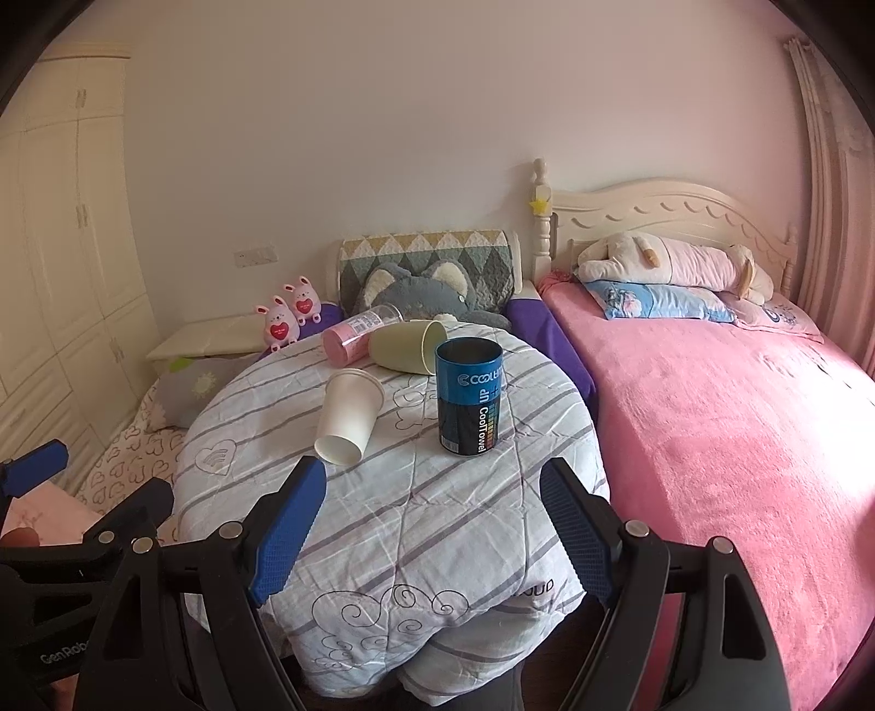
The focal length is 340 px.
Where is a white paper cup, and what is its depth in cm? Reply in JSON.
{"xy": [348, 416], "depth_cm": 34.8}
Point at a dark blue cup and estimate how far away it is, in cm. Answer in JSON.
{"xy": [469, 395], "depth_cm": 31.2}
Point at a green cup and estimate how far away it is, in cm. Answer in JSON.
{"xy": [408, 346], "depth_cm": 46.8}
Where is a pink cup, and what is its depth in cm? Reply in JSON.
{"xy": [350, 339], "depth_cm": 51.7}
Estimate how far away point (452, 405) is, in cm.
32.3
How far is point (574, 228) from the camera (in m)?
1.228
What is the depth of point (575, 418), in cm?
38.8
